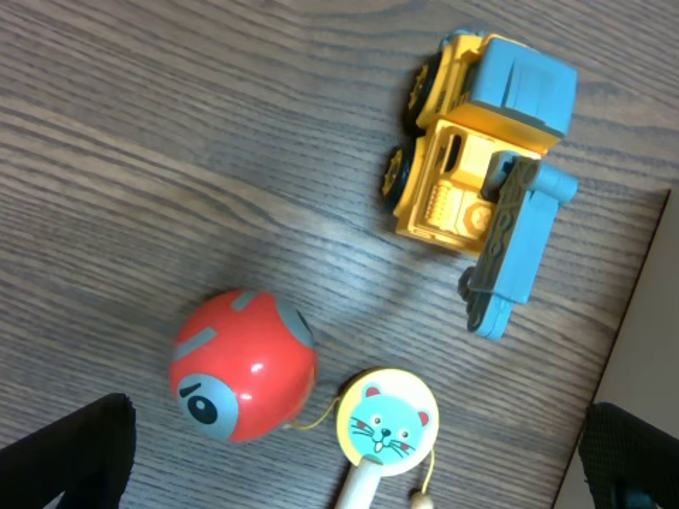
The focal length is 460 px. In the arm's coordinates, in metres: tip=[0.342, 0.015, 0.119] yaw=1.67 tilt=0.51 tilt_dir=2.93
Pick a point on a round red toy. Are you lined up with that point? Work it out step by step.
Round red toy: pixel (244, 354)
Where the gripper would land: (321, 345)
Error right in the image ≈ -0.029 m
Error up in the image ≈ 0.001 m
Image right, in the arm's axes = (cos(yaw), sin(yaw)) = (cos(1.67), sin(1.67)) = (-0.099, 0.995)
Image up, in the arm's axes = (-sin(yaw), cos(yaw)) = (-0.995, -0.099)
Move = error right * image right + error up * image up = -0.029 * (-0.099, 0.995) + 0.001 * (-0.995, -0.099) = (0.002, -0.029) m
Goal = tip + move = (0.342, 0.015) + (0.002, -0.029) = (0.344, -0.014) m
Length of the move = sqrt(0.002^2 + (-0.029)^2) = 0.029 m
Lined up (within 0.02 m)? 0.029 >= 0.02, so no
